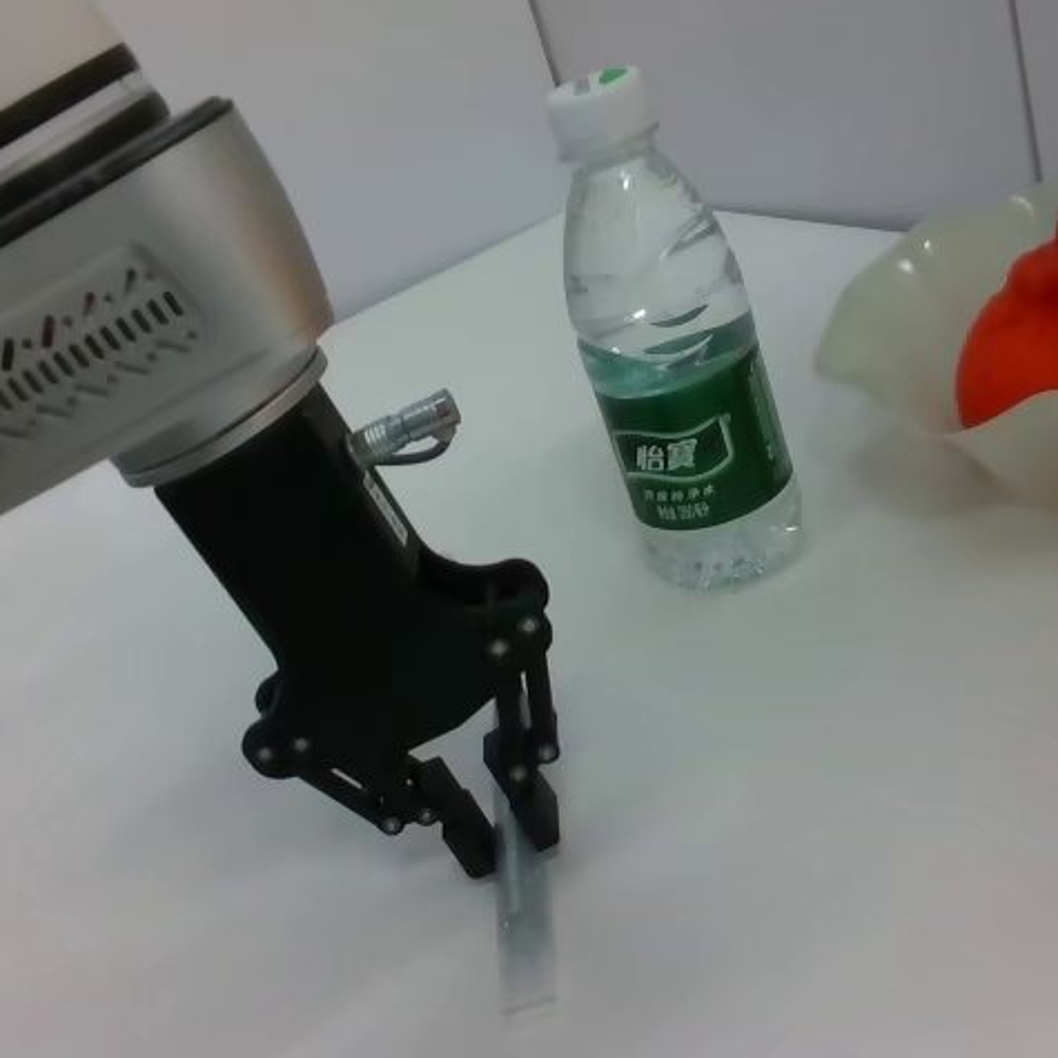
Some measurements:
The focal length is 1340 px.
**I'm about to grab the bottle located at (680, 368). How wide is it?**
0.058 m

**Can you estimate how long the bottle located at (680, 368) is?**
0.178 m

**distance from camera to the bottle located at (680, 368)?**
0.438 m

